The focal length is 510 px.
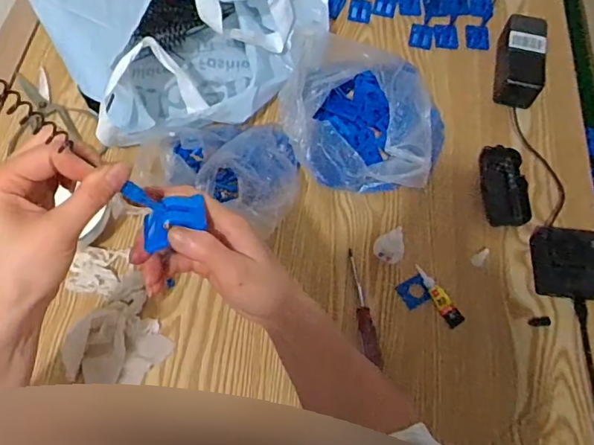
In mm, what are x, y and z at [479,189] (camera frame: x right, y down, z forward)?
(240, -43, 663)

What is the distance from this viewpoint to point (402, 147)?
2.072 feet

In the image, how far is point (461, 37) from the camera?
75.4 centimetres

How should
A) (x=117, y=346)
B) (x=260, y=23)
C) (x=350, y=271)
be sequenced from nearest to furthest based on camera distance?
(x=117, y=346) → (x=350, y=271) → (x=260, y=23)

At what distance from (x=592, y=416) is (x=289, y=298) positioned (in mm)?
430

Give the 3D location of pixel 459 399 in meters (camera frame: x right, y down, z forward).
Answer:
(0.182, 0.198, 0.564)

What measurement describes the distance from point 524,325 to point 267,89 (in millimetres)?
426

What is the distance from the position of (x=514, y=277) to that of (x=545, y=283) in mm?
35

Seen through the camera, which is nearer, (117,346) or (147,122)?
(117,346)

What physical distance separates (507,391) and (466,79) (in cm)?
43.0

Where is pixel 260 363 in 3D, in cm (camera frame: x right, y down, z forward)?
(-4.0, 15.7, 56.4)

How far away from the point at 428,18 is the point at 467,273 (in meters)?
0.399

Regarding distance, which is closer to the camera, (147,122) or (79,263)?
(79,263)

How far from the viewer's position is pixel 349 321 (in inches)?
22.96

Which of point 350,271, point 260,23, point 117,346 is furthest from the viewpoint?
point 260,23

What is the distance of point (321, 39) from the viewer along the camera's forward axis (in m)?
0.656

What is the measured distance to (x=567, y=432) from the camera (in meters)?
0.561

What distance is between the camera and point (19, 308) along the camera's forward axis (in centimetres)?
28.7

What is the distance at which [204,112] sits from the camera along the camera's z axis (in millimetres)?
610

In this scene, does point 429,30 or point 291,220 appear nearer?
point 291,220

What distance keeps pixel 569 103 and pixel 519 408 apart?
41.4 cm

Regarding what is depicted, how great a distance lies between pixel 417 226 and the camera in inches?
25.48

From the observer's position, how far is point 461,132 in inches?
26.99
